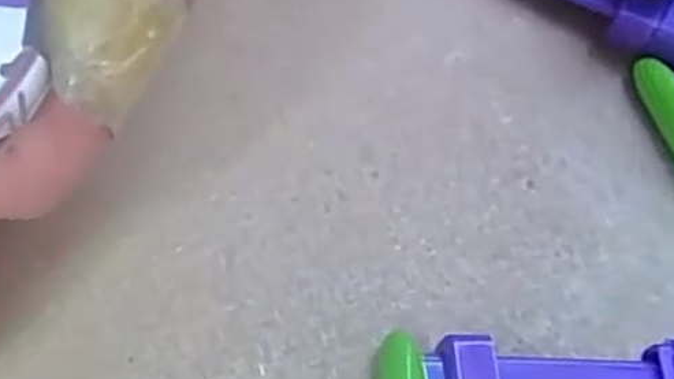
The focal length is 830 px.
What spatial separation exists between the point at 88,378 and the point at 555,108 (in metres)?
0.14

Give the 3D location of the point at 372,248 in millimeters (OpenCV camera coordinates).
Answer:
(8, 15, 203)

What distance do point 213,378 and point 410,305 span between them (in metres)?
0.05

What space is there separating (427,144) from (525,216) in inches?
1.21

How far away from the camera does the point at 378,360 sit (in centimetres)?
18.6

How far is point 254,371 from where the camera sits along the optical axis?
182mm

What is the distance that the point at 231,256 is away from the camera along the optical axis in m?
0.19

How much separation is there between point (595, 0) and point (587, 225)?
0.07 meters

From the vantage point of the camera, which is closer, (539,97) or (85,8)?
(85,8)

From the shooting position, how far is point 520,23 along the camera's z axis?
0.811ft

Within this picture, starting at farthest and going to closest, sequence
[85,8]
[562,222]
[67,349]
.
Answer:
[562,222] → [67,349] → [85,8]

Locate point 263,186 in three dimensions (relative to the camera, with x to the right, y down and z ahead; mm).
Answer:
(-19, 0, 205)

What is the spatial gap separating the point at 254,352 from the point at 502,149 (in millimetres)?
85

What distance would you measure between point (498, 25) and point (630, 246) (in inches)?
2.84

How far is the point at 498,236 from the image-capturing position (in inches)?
8.31

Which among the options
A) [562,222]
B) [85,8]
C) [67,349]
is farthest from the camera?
[562,222]

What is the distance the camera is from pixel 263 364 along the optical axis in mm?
183

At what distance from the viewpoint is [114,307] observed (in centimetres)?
18.1

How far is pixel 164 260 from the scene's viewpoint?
189 mm

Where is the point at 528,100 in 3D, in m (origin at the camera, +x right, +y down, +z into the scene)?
(0.050, -0.023, 0.231)

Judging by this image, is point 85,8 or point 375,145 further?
point 375,145

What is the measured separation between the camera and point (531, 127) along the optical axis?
227 mm
